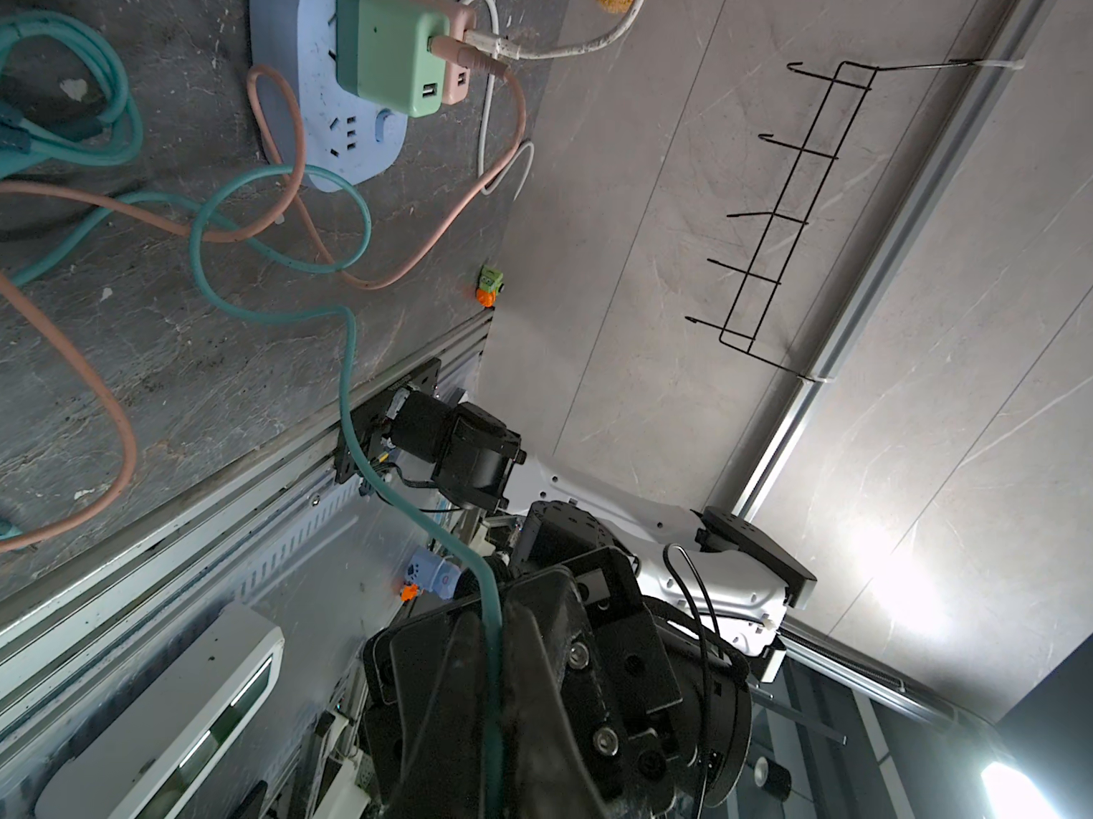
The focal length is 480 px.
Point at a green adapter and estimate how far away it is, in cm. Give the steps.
Location: (390, 71)
Edge pixels: (336, 45), (441, 58)
Size in pixels = sqrt((441 - 336)^2 + (58 - 45)^2) = 106 px
True size ≈ 4.9 cm
Depth = focal length * true size / size in pixels = 480 * 4.9 / 106 = 22.2 cm
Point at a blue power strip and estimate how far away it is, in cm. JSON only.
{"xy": [356, 133], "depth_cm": 26.1}
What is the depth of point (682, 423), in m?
0.750
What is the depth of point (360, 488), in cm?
53.2
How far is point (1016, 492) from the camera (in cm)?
62.4
